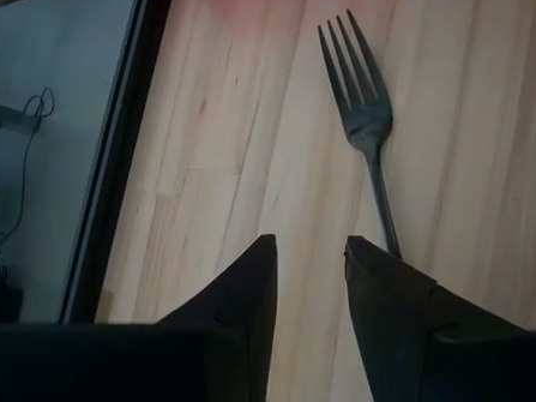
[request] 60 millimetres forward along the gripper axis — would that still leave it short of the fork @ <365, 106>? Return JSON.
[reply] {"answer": true}
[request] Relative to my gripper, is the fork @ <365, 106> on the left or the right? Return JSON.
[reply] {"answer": "right"}
